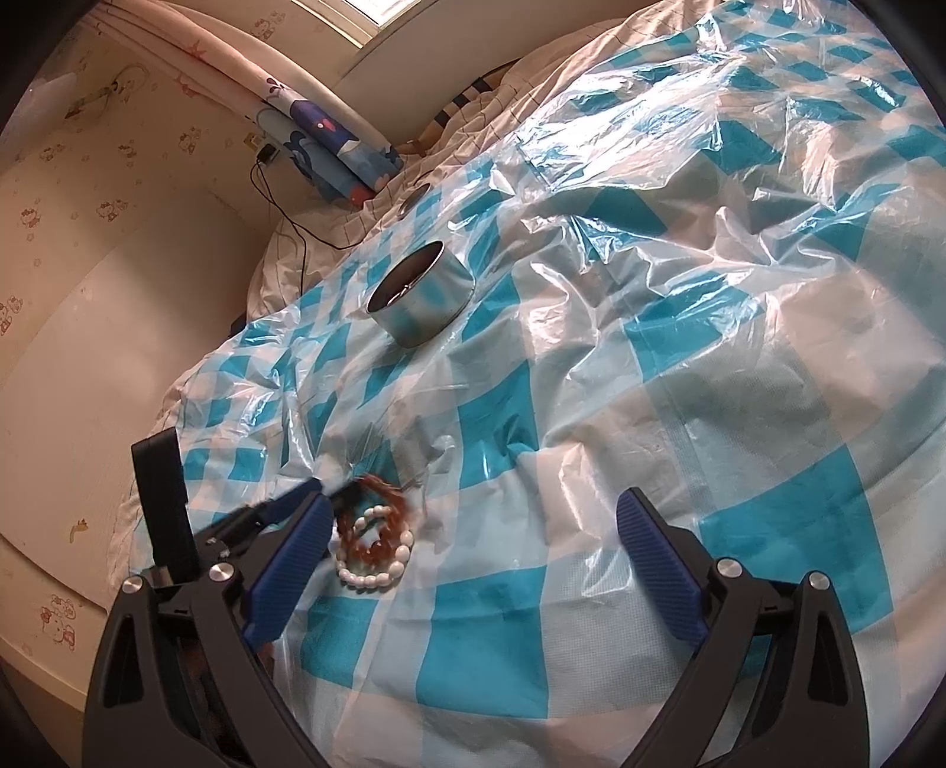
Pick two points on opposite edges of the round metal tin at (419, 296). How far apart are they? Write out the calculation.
Physical size ~ 9.2 cm
Endpoints: (385, 330), (458, 260)
Size in pixels = sqrt((458 - 385)**2 + (330 - 260)**2) = 101 px
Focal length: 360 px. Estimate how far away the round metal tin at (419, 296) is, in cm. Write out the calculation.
Depth = focal length * physical size / size in pixels = 360 * 9.2 / 101 = 32.8 cm
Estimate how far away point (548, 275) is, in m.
0.224
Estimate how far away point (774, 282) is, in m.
0.104
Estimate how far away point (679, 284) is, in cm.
15.4
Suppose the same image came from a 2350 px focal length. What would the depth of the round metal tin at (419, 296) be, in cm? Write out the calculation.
Depth = focal length * physical size / size in pixels = 2350 * 9.2 / 101 = 214.1 cm
